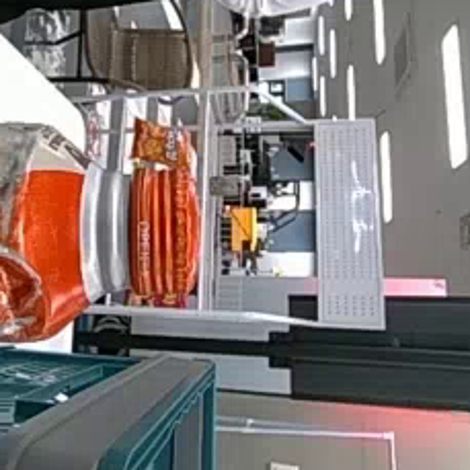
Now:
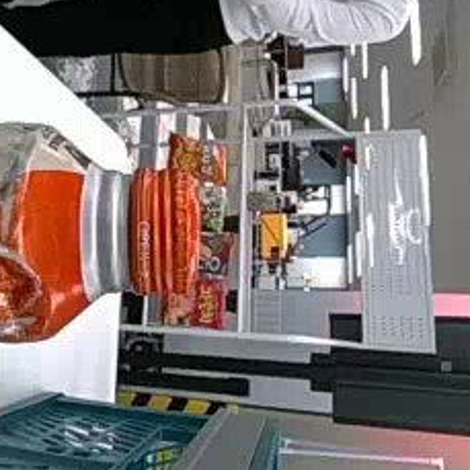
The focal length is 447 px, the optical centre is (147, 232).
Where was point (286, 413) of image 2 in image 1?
[250, 395]
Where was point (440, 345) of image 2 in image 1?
[389, 322]
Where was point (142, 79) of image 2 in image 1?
[109, 66]
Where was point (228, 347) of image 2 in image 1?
[192, 327]
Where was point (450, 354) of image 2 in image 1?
[399, 330]
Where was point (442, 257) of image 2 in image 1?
[402, 249]
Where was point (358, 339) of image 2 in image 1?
[313, 318]
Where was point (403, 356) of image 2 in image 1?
[355, 333]
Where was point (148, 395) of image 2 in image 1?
hidden
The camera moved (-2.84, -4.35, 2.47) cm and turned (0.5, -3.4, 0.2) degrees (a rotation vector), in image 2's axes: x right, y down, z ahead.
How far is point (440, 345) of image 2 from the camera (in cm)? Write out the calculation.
Match in image 1: (389, 322)
Lens distortion: small
With the camera's turn undone = (389, 322) rotated by (-0.5, 3.4, -0.2) degrees = (425, 328)
Shift in y = 328 - 345 = -17 px
Pixels from centre = 328 - 232 = 96 px
Depth = (focal length * move down - pixels from centre * move ahead) / shift = (447 * (-4.35) - 96 * 2.47) / (-17) = (-1944.45 - 237.12) / (-17) = -2181.57 / (-17) = 128.3 cm
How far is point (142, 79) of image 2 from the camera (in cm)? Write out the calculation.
Match in image 1: (109, 66)
Lens distortion: small
With the camera's turn undone = (109, 66) rotated by (-0.5, 3.4, -0.2) degrees = (135, 71)
Shift in y = 71 - 79 = -8 px, too small to triangulate
Depth: about 203.4 cm
